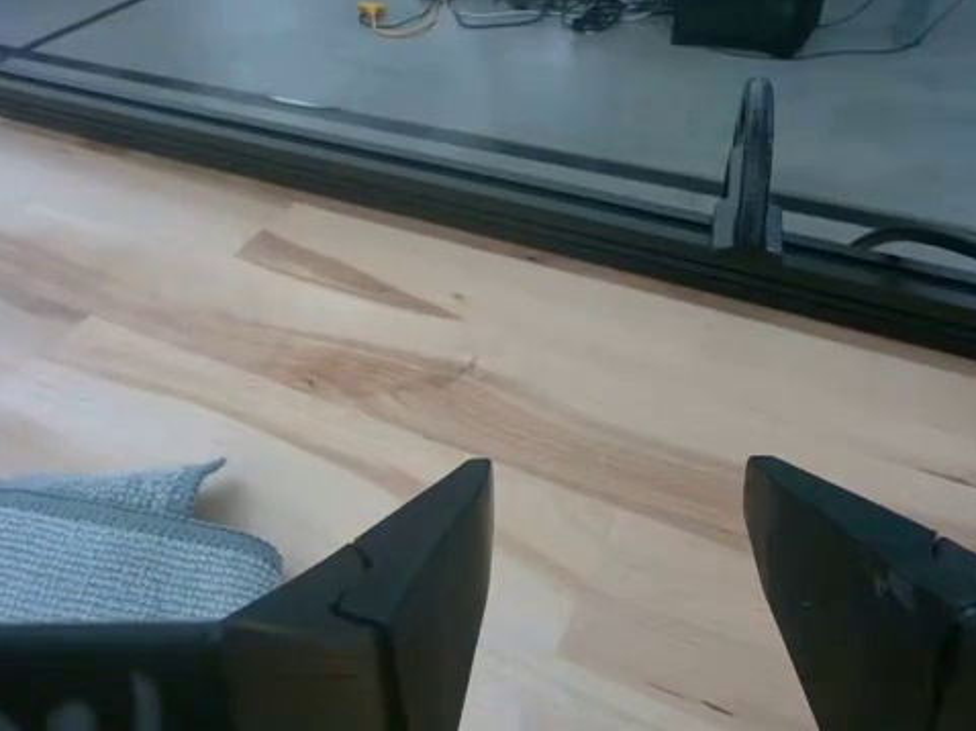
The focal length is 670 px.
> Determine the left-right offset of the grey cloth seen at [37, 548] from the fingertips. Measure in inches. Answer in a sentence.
The horizontal offset in the image from the tool tip to the grey cloth seen at [37, 548] is 5.4 inches left.
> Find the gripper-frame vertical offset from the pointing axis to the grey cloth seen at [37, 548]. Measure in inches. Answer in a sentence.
For the arm to point straight at the grey cloth seen at [37, 548], its up/down shift in the gripper frame is 1.7 inches down.
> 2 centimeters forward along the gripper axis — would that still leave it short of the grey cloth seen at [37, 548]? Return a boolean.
True
